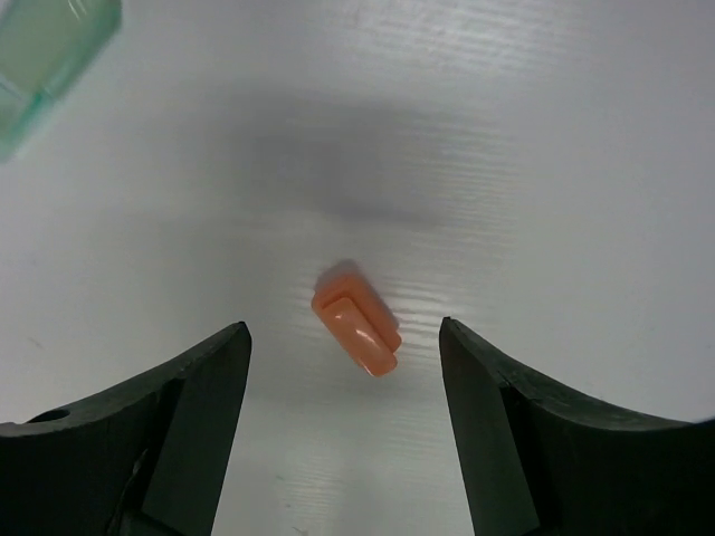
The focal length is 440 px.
Is point x=526, y=278 more in the foreground than point x=561, y=50? Return a boolean.
false
Give me the depth of point x=420, y=207. Use centimetres. Tell me briefly.
Approximately 18.3 cm.
Give me the depth of point x=231, y=270. Use centimetres. Tell me briefly.
19.7 cm or so.
depth from camera for point x=401, y=432
Use centimetres. Tell me briefly.
About 23.1 cm from the camera.
Depth estimate for point x=13, y=166, please. Use centimetres. Tell me briefly.
I'd say 18.2 cm.
What's the distance between point x=231, y=270 and point x=13, y=166? Use centimetres. Tell me briefly.
They're about 9.9 cm apart.
Determine the distance from point x=526, y=278 to point x=420, y=207. Use centimetres. Tell me briefly.
Around 5.8 cm.
